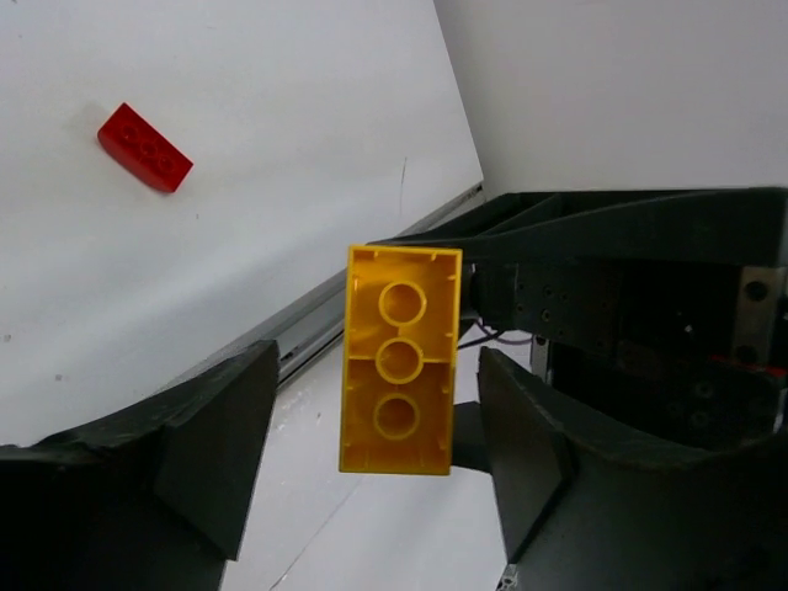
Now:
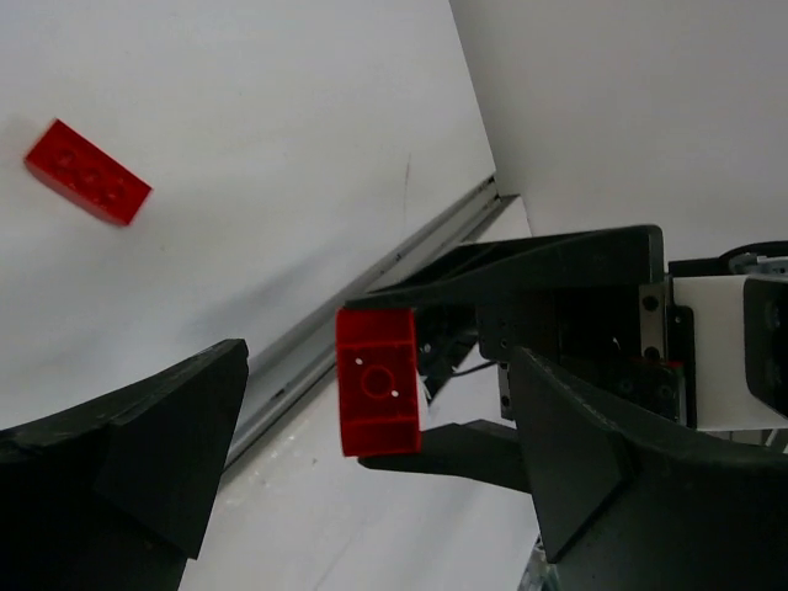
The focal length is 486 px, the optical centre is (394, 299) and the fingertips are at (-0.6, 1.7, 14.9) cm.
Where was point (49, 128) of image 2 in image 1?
[117, 110]
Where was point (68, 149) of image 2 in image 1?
[131, 127]
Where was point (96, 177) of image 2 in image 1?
[151, 152]
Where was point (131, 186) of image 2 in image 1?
[177, 161]
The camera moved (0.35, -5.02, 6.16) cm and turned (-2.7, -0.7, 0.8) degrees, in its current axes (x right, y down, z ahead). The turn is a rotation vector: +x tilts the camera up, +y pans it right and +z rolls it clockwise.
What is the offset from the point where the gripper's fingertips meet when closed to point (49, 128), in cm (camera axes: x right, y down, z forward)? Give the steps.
Same point in image 1: (117, 110)
Lens distortion: small
Corrected for the turn = (117, 110) rotated by (2.7, 0.7, -0.8) degrees = (117, 88)
Disparity in x = 117 − 49 = 68 px
Pixels from centre = 117 − 394 = -277 px
Depth = (focal length × move right − pixels from centre × move ahead) ÷ disparity = (486 × 0.35 − (-277) × 6.16) ÷ 68 = (170.1 − (-1706.32)) ÷ 68 = 1876.42 ÷ 68 = 27.6 cm
Right of the camera ≈ -19.9 cm
Down from the camera ≈ -9.9 cm
Offset = (right, down, depth) − fingertips = (-19.9, -9.9, 27.6) − (-0.6, 1.7, 14.9) = (-19.3, -11.6, 12.7) cm
Between the fingers? no
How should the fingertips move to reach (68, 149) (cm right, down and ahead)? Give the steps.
Same point in image 1: (131, 127)
Lens distortion: small
Corrected for the turn = (131, 127) rotated by (2.7, 0.7, -0.8) degrees = (131, 106)
Disparity in x = 131 − 68 = 63 px
Pixels from centre = 131 − 394 = -263 px
Depth = (focal length × move right − pixels from centre × move ahead) ÷ disparity = (486 × 0.35 − (-263) × 6.16) ÷ 63 = (170.1 − (-1620.08)) ÷ 63 = 1790.18 ÷ 63 = 28.4 cm
Right of the camera ≈ -19.4 cm
Down from the camera ≈ -8.9 cm
Offset = (right, down, depth) − fingertips = (-19.4, -8.9, 28.4) − (-0.6, 1.7, 14.9) = (-18.8, -10.6, 13.5) cm
Between the fingers? no
